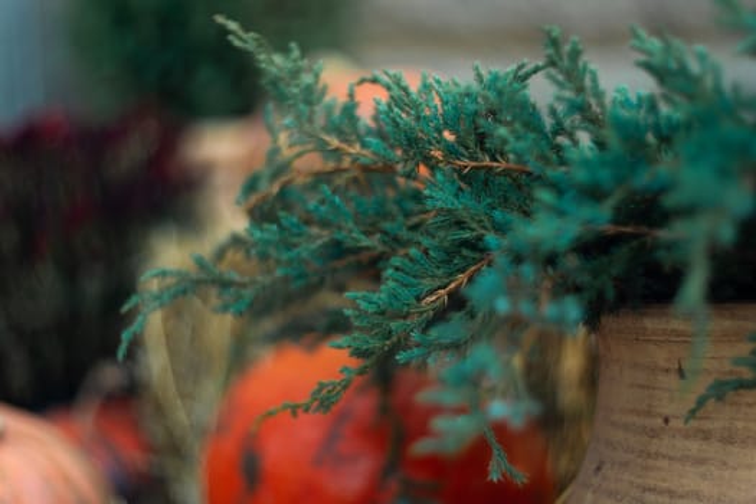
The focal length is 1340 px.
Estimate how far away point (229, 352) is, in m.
0.970
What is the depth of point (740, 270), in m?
0.592
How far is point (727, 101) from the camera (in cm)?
53.5
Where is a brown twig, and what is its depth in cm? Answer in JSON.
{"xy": [311, 174], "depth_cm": 70.2}
